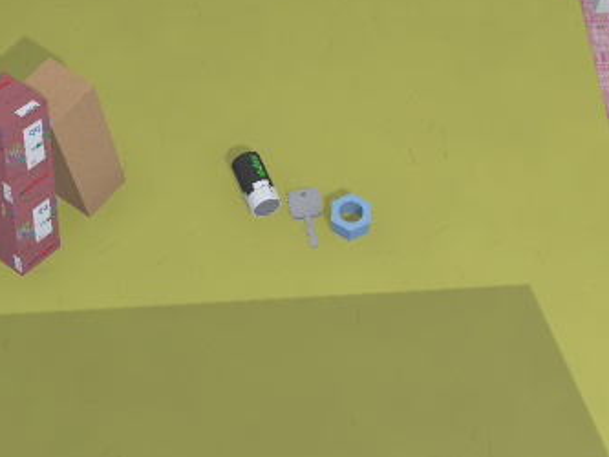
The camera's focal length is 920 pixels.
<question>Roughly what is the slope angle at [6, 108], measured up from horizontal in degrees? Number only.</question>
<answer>15</answer>
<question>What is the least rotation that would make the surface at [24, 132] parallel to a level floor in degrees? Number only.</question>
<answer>90</answer>
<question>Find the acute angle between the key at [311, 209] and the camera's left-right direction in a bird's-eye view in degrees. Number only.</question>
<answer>81</answer>
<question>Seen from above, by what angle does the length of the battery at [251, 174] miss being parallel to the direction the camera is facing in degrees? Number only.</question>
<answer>22</answer>
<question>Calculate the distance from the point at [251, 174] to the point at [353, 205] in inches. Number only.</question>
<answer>4</answer>
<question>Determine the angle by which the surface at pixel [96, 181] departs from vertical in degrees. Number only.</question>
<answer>0</answer>
